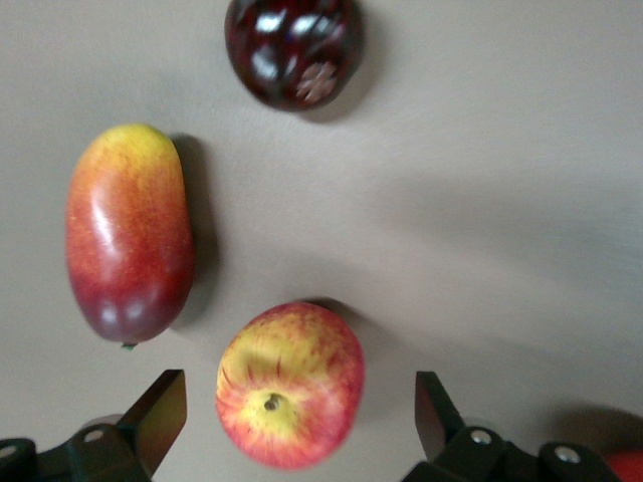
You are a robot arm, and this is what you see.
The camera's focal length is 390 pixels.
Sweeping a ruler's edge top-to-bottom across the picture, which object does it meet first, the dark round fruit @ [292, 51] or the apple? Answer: the dark round fruit
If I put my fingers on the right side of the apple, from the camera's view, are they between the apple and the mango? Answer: no
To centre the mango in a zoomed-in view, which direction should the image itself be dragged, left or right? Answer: right
